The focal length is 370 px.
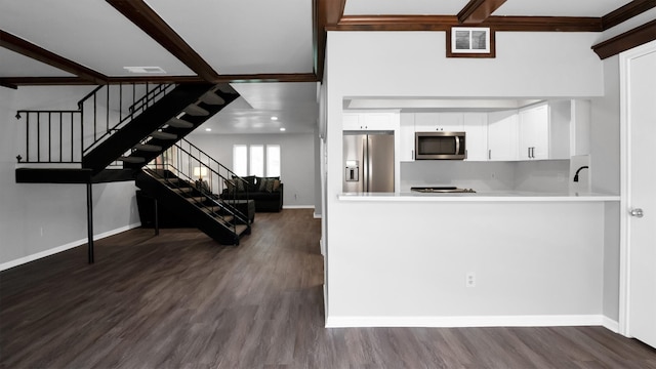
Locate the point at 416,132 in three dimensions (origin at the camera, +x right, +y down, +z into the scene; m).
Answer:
(1.27, -0.74, 5.33)

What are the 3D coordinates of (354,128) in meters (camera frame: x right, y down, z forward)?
(0.39, -0.84, 5.60)

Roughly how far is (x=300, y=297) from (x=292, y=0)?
264 cm

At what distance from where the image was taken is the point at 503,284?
9.73 ft

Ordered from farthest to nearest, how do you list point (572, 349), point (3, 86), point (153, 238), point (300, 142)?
point (300, 142)
point (153, 238)
point (3, 86)
point (572, 349)

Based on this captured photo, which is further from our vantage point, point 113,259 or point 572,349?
point 113,259

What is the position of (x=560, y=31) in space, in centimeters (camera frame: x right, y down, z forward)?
(182, -120, 291)

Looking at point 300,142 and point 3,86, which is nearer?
point 3,86

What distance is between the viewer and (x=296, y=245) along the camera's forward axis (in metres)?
6.23

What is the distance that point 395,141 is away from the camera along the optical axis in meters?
5.38

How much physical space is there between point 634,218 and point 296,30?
9.75ft

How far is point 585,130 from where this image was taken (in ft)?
12.3

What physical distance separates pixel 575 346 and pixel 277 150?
10.4 meters

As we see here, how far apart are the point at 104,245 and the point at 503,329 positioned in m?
6.10

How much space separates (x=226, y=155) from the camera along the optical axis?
479 inches

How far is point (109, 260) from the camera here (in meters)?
5.17

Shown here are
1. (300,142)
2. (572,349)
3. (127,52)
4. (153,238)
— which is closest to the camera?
(572,349)

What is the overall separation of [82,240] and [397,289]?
565 centimetres

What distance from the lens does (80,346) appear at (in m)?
2.65

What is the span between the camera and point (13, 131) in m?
4.92

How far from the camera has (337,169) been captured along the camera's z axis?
2930 mm

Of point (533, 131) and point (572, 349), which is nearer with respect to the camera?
point (572, 349)

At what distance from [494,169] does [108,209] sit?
692 cm
